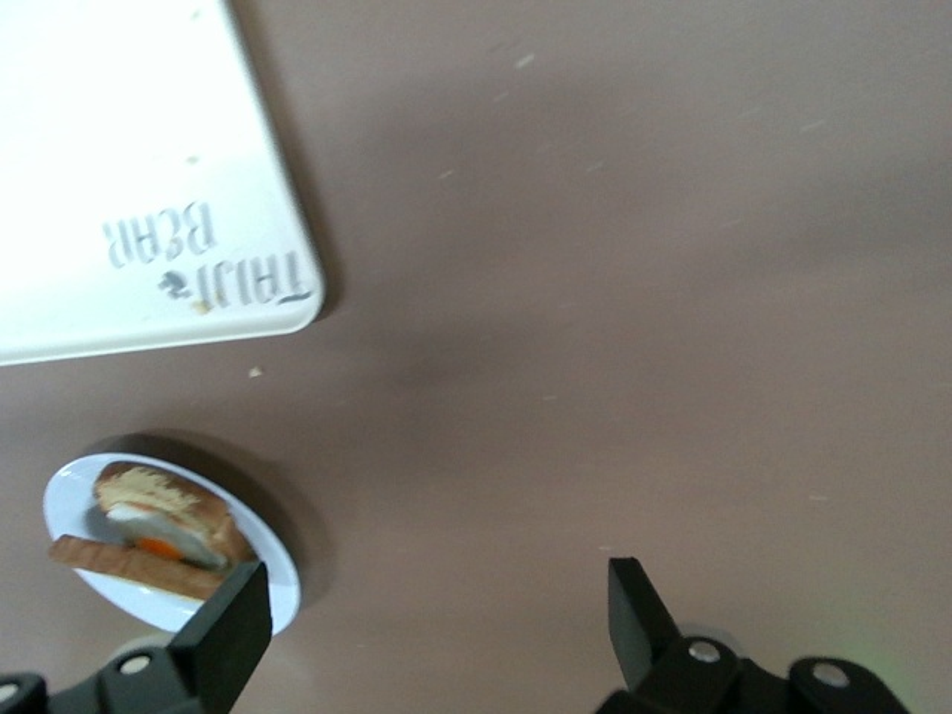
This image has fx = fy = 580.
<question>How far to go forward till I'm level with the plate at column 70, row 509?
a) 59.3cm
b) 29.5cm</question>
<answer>b)</answer>
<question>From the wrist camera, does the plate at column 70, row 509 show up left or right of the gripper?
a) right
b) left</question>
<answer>b)</answer>
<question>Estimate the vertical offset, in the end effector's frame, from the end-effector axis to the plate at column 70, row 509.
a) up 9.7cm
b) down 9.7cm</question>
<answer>b)</answer>
